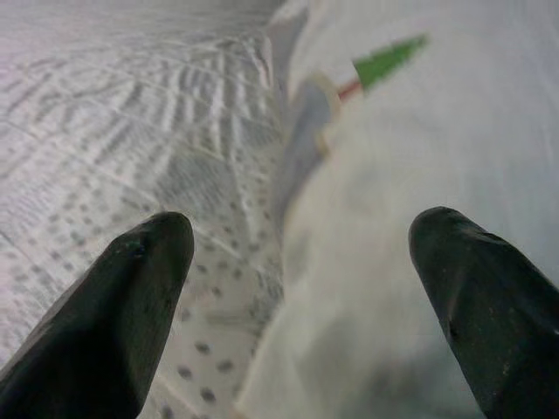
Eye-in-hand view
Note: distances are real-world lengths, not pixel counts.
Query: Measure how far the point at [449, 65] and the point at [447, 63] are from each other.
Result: Roughly 0.2 centimeters.
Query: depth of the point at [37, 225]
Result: Roughly 28.9 centimeters.
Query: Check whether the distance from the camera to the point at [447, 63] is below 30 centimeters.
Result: Yes.
